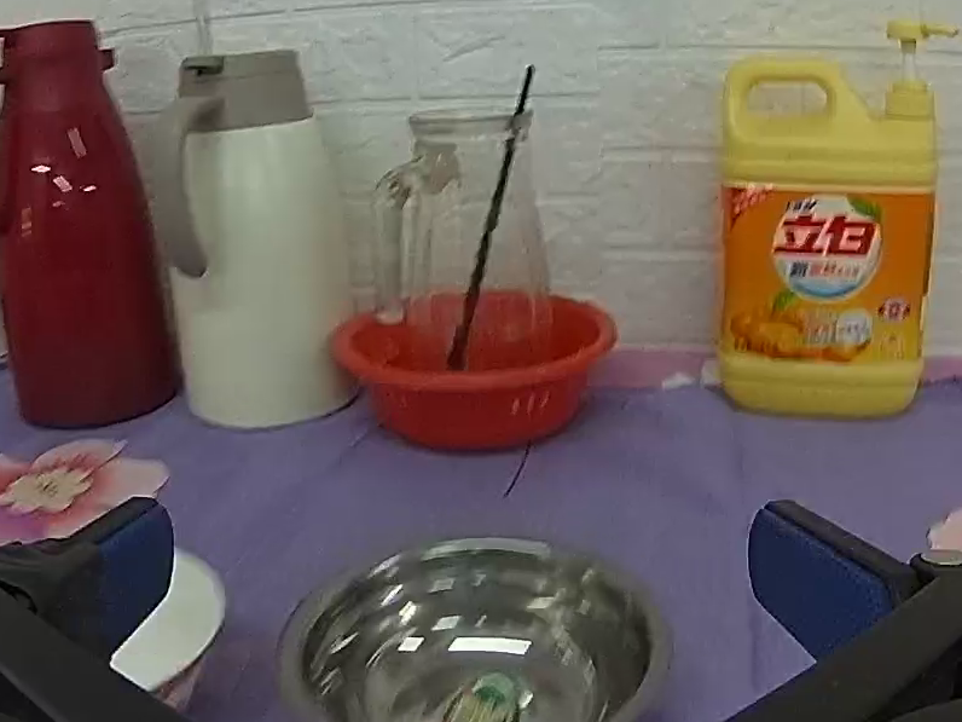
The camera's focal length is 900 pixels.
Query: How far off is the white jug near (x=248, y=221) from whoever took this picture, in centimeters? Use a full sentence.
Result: The white jug near (x=248, y=221) sits 57.6 cm from the camera.
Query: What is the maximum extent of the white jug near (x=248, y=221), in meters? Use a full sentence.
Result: Measured end to end, the white jug near (x=248, y=221) is approximately 0.254 m.
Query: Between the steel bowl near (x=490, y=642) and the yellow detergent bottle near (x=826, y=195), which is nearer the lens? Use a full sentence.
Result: Checking the yellow detergent bottle near (x=826, y=195) against the steel bowl near (x=490, y=642), the one with less depth is the steel bowl.
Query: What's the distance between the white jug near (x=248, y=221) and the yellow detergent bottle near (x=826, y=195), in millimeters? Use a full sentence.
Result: A straight line from the white jug near (x=248, y=221) to the yellow detergent bottle near (x=826, y=195) would be 370 mm long.
